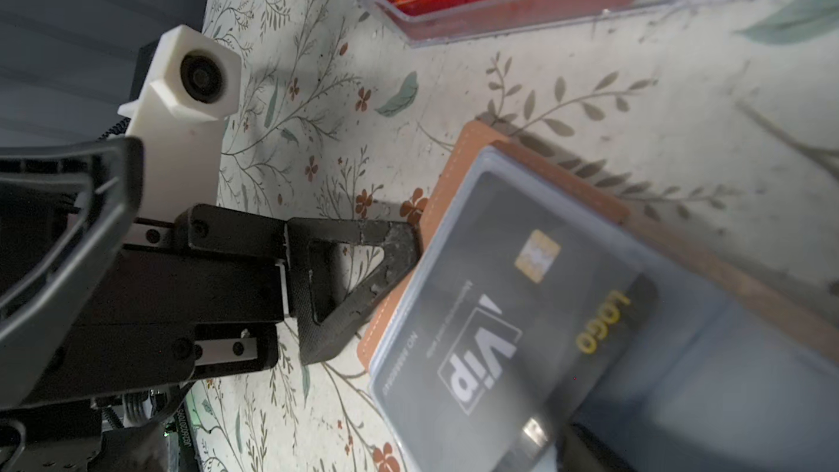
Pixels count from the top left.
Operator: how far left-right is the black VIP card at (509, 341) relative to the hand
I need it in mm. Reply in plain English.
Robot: The off-center distance of the black VIP card at (509, 341) from the gripper centerline is 41 mm to the right.
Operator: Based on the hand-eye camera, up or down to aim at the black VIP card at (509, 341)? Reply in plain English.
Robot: To face the black VIP card at (509, 341) head-on, the arm should shift in its camera frame up.
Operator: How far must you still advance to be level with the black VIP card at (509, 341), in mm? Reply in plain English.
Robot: Counting only the direction the gripper points, the black VIP card at (509, 341) is ahead of the jaw tips by 20 mm.
